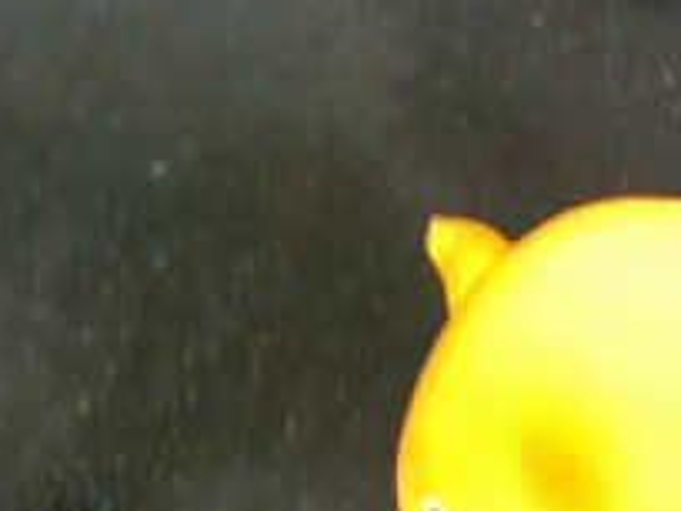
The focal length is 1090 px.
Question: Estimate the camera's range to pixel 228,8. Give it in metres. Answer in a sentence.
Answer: Pixel 228,8 lies at roughly 0.322 m from the camera.

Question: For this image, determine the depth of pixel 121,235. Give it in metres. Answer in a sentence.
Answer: Pixel 121,235 has a depth from the camera of 0.309 m.

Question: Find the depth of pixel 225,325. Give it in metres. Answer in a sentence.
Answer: Measured from the camera, pixel 225,325 is 0.294 m away.

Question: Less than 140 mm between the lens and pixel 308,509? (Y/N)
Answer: N

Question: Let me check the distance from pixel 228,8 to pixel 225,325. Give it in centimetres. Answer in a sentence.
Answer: Measured point to point, pixel 228,8 and pixel 225,325 are 9.2 cm apart.

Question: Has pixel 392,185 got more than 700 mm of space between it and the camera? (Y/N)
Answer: N

